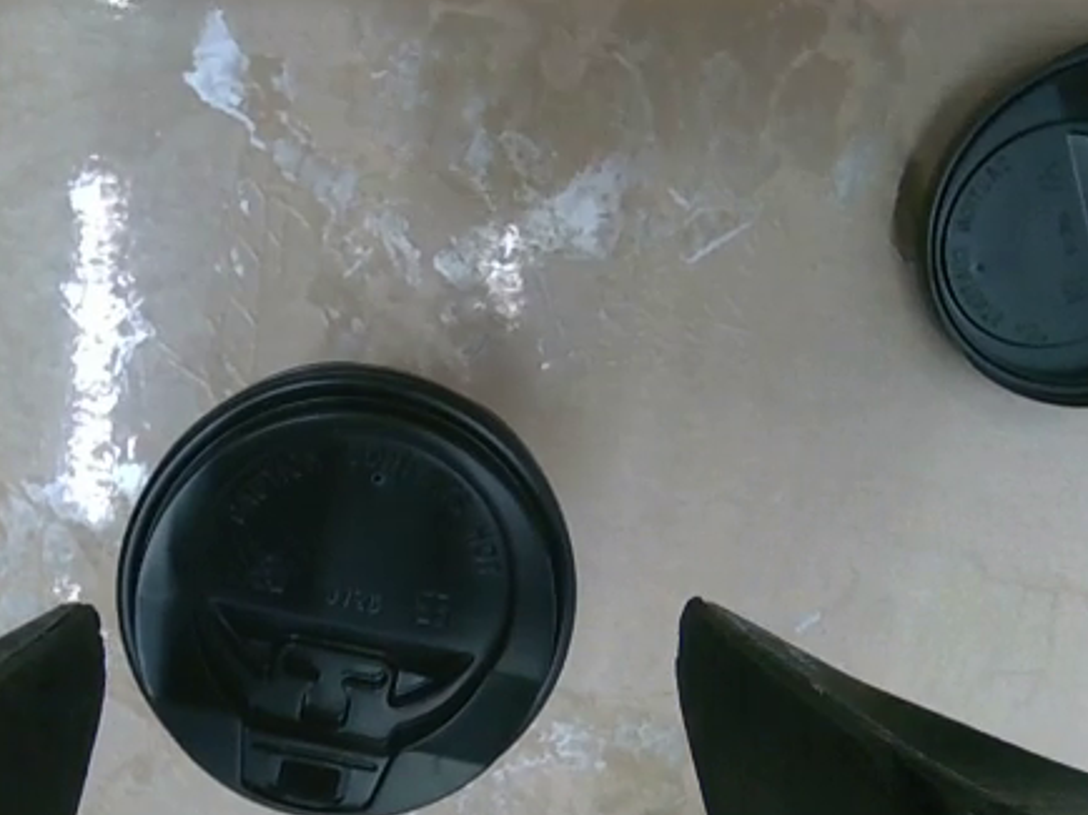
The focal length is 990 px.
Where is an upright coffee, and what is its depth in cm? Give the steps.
Pixel: (347, 588)
Edge pixels: (185, 752), (508, 429)
Apparent size = sqrt((508 - 185)^2 + (752 - 429)^2) = 457 px
Actual size ≈ 8.7 cm
Depth = focal length * actual size / apparent size = 990 * 8.7 / 457 = 18.8 cm
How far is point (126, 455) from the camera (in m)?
0.28
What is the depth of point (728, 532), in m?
0.28
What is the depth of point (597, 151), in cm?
26.1
